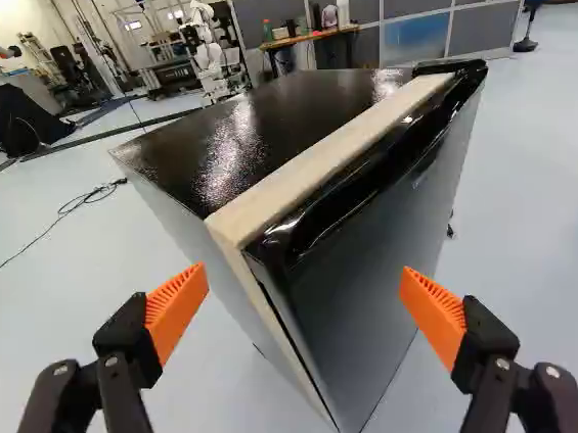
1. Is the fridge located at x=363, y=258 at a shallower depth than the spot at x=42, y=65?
yes
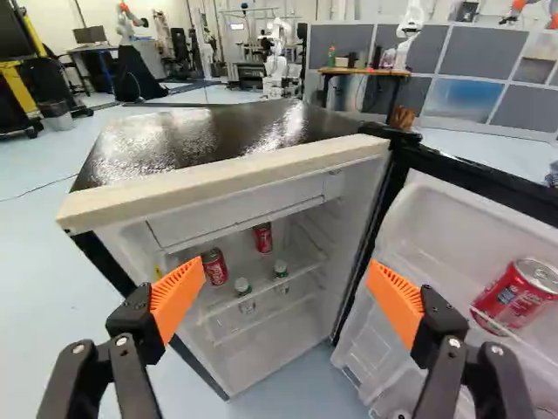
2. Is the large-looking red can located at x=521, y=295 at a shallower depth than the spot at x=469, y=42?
yes
